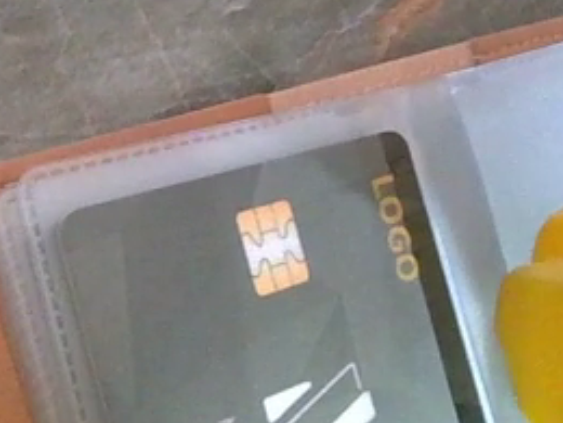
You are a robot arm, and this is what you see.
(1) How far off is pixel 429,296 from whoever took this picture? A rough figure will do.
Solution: It's about 12 cm away.
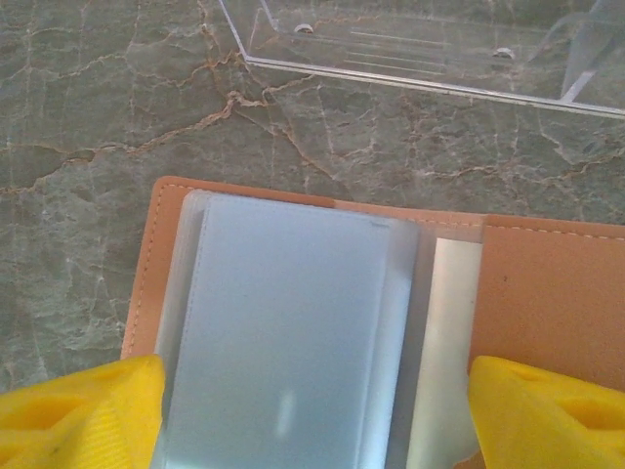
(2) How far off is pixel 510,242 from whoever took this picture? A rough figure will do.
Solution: It's about 9 cm away.
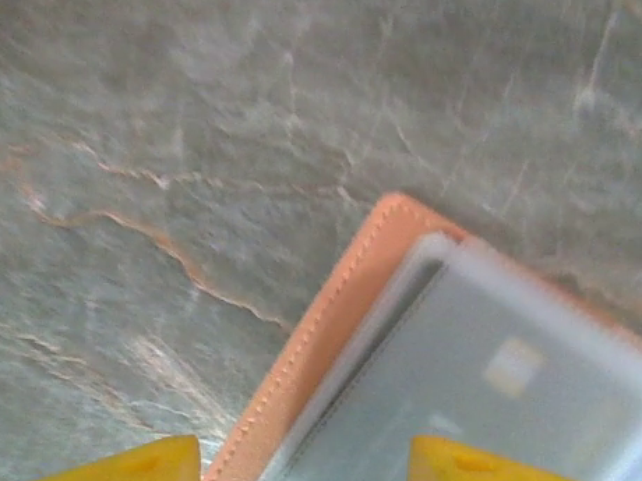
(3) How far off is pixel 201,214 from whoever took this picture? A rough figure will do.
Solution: It's about 15 cm away.
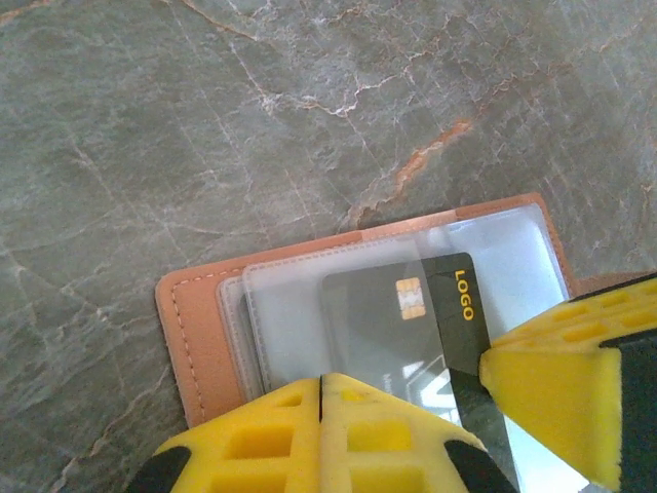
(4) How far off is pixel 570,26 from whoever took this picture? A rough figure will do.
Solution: It's about 23 cm away.
